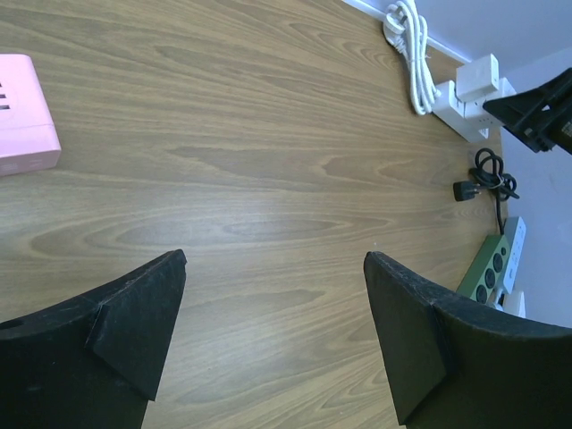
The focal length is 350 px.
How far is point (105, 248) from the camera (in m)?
0.277
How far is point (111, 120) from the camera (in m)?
0.287
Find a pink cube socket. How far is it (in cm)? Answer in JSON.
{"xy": [30, 147], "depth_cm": 20.5}
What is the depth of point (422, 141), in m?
0.568
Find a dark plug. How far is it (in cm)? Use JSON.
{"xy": [466, 189], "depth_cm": 61.0}
